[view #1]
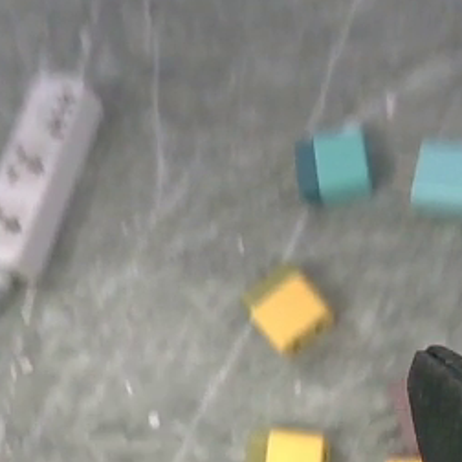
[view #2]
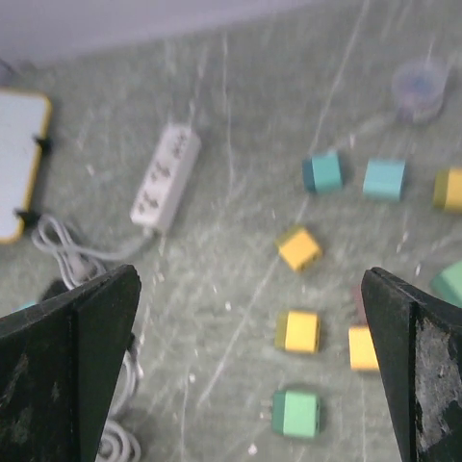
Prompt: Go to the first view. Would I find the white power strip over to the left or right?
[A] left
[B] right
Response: [A] left

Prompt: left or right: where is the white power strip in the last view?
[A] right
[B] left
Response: [B] left

